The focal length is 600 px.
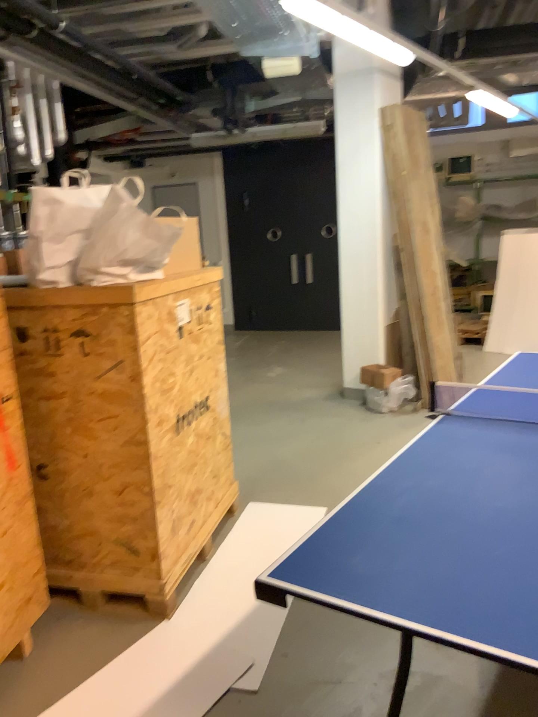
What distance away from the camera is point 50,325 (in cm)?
231

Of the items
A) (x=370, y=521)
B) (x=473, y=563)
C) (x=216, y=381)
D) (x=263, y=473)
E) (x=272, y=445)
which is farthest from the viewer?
(x=272, y=445)

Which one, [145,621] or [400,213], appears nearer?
[145,621]

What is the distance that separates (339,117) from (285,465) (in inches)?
115

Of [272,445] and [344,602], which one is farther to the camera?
[272,445]

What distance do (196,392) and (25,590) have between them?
1107mm

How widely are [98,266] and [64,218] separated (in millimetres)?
224

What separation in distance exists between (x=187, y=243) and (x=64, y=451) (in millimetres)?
1093

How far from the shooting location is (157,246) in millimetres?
2232

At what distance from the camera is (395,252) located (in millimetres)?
4934

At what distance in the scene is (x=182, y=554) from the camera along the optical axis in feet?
9.05

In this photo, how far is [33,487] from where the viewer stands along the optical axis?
2512 mm

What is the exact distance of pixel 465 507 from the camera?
5.48 feet

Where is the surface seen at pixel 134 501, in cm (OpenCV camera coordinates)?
(-53, 60, 239)

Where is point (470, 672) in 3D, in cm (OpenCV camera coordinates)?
(69, 110, 205)

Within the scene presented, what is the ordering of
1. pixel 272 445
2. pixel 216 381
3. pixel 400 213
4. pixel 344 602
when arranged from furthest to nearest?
pixel 400 213, pixel 272 445, pixel 216 381, pixel 344 602

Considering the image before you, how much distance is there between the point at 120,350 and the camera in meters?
2.29

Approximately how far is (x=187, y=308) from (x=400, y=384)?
8.57 feet

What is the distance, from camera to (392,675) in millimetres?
2057

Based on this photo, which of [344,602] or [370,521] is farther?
[370,521]

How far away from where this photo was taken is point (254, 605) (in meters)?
2.49

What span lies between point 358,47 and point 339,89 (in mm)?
1265

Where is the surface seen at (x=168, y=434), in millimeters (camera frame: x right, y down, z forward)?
(-429, 360, 2574)
